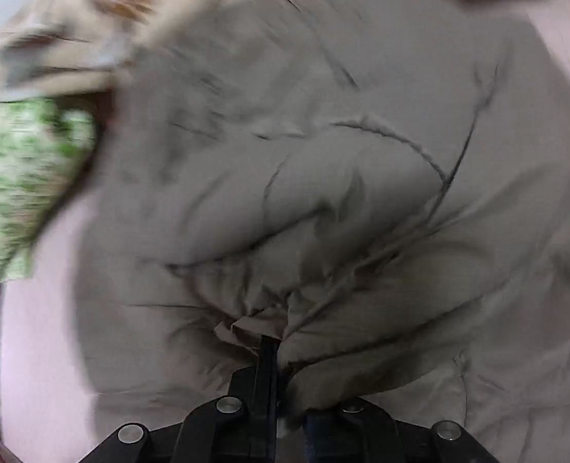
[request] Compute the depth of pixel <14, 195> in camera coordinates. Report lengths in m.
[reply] 0.339
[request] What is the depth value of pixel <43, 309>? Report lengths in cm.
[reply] 39.8
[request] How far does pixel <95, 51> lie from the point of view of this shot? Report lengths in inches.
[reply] 11.2
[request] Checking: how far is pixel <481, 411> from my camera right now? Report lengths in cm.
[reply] 11.3
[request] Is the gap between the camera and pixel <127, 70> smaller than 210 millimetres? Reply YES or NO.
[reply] NO
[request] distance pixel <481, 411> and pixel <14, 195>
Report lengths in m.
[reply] 0.564
